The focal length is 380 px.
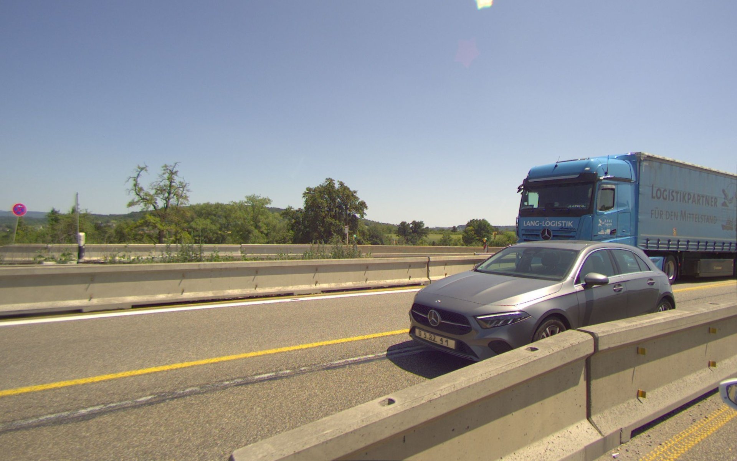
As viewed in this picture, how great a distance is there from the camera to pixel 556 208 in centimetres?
1101

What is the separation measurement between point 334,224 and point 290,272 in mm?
49380

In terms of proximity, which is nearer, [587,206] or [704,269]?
[587,206]

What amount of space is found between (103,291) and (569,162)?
469 inches

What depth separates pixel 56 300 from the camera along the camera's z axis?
654cm

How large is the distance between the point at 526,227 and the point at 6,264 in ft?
40.5

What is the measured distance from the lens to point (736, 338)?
4639 millimetres

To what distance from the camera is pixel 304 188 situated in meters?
64.0

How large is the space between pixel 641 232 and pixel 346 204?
50835 mm

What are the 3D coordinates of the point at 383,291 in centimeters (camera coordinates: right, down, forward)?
(30, 138, 946)

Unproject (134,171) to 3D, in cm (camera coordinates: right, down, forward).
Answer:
(-2428, -604, 3884)

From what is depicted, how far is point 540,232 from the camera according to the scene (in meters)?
11.5

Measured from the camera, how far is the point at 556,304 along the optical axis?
417 cm

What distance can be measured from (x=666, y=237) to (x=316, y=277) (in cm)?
1168

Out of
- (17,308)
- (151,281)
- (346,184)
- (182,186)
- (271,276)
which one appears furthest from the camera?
(346,184)

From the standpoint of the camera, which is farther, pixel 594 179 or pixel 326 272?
pixel 594 179

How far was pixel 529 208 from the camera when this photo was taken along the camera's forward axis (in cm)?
1185

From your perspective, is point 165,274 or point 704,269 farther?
point 704,269

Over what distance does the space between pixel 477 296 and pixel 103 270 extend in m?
6.73

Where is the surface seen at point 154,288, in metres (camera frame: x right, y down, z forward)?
(-4.27, 1.04, 7.44)

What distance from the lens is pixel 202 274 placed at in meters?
7.91

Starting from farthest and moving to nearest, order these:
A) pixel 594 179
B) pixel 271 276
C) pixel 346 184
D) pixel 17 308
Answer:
pixel 346 184 → pixel 594 179 → pixel 271 276 → pixel 17 308

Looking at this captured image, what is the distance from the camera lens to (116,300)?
6.99 metres
